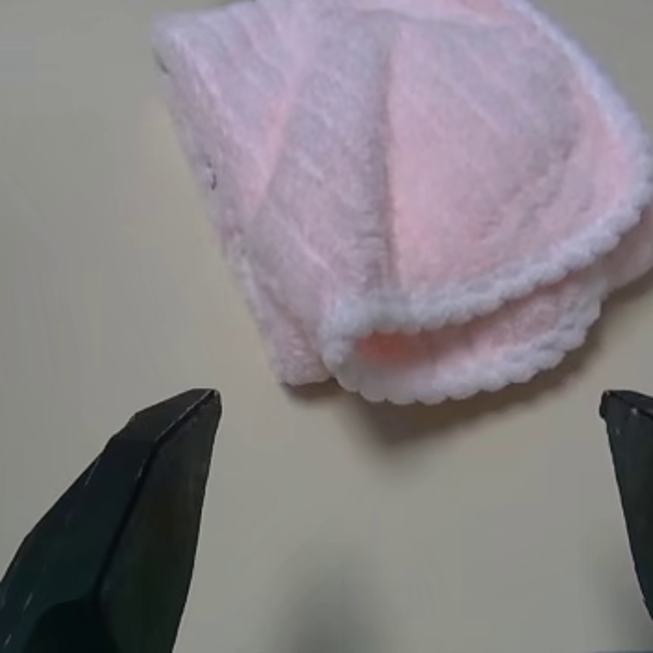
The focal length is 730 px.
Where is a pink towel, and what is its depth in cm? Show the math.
Position in the image: (409, 187)
Opposite edges: (223, 236), (632, 113)
Size in pixels = √((632 − 223)² + (236 − 113)²) = 427 px
Real size ≈ 13.0 cm
Distance from the camera = focal length × real size / size in pixels = 730 × 13.0 / 427 = 22.2 cm
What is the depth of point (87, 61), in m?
0.281
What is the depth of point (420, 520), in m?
0.172
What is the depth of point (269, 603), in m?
0.160
